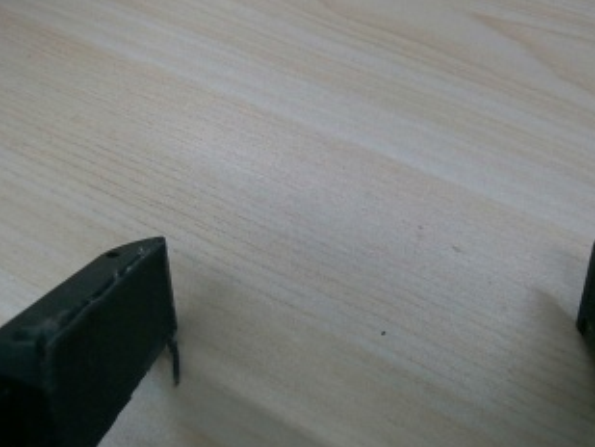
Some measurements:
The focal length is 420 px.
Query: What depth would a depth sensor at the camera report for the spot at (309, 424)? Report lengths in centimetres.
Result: 9.0
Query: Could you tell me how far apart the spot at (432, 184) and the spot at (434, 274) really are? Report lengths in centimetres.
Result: 2.7
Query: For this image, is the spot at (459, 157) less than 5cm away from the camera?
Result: No.
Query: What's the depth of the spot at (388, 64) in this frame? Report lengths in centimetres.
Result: 13.6
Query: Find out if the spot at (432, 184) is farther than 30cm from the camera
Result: No.
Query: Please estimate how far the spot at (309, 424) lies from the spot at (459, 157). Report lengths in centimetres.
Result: 8.2
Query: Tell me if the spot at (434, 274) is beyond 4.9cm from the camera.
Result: Yes.
